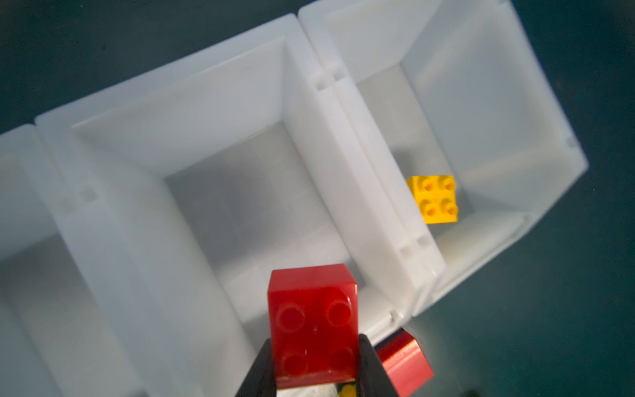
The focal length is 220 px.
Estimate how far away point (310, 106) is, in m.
0.11
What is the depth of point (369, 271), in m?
0.16
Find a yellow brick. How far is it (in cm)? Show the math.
Pixel: (433, 189)
Endpoints: (430, 175), (435, 223)
Apparent span = sqrt((435 - 430)**2 + (223 - 175)**2) = 48 px
Real span ~ 3.2 cm
Depth = focal length * real span / apparent span = 220 * 3.2 / 48 = 14.7 cm
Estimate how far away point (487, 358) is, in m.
0.20
